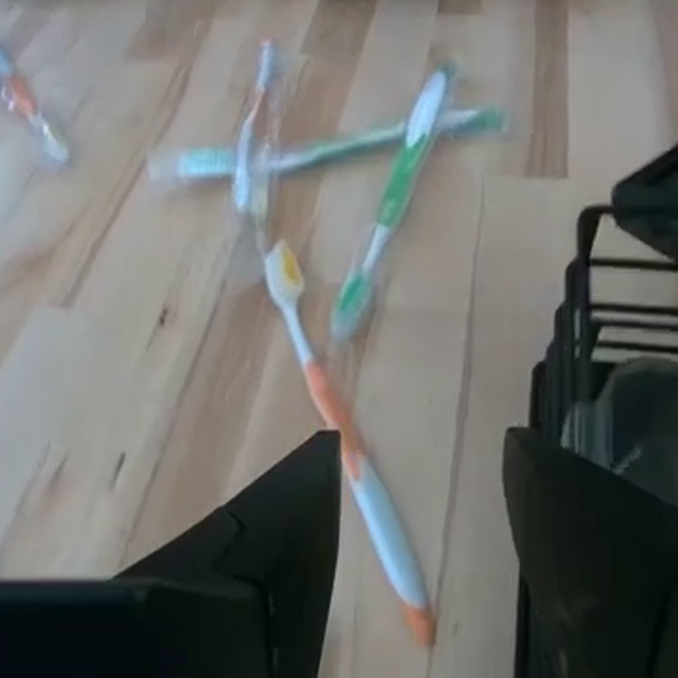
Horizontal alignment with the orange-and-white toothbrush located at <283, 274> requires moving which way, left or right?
Left.

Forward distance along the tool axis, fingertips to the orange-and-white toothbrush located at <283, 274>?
18.3cm.

